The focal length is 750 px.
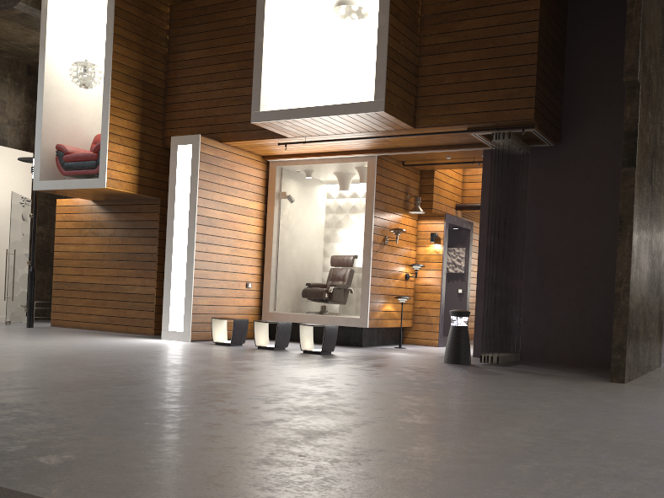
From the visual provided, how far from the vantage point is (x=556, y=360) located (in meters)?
10.2

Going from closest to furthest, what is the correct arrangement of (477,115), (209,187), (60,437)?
(60,437) → (477,115) → (209,187)

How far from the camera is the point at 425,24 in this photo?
10088mm

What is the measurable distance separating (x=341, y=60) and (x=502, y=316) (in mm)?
4744

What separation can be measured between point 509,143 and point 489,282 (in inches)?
70.4

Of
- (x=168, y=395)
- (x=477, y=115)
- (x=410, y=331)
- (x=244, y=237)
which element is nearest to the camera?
(x=168, y=395)

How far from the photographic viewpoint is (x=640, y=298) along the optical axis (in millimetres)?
8677

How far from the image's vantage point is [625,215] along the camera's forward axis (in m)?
8.03

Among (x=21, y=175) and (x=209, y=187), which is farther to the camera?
(x=21, y=175)

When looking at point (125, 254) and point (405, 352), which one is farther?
point (125, 254)

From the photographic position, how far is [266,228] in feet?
41.5

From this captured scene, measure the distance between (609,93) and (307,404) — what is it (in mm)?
7058

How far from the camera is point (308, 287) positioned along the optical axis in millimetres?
13031

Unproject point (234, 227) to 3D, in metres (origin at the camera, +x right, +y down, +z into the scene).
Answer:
(-1.55, -0.34, 11.98)

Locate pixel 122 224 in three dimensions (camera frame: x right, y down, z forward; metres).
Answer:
(-3.49, -0.40, 12.60)

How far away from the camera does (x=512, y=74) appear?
9.42 m

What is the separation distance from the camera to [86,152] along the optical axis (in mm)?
12275

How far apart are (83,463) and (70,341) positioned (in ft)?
23.8

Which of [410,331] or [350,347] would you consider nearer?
[350,347]

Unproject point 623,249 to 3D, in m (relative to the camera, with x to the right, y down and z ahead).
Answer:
(3.14, 0.00, 8.01)

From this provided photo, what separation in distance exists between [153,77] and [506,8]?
18.4 feet

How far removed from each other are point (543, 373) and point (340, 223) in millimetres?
6063

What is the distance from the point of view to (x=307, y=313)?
12.9 m
